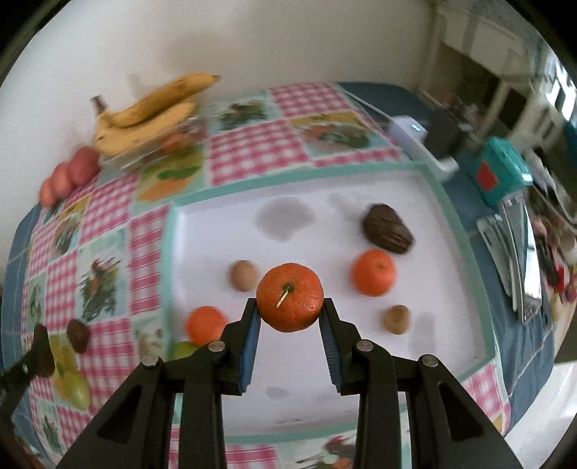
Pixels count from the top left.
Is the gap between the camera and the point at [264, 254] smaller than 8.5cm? Nope.
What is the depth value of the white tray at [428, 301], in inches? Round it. About 7in.
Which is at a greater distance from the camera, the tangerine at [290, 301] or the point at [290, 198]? The point at [290, 198].
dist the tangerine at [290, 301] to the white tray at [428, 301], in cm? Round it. About 16cm.
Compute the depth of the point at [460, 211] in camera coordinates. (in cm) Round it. About 22cm.
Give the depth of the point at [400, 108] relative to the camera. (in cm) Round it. About 32cm.
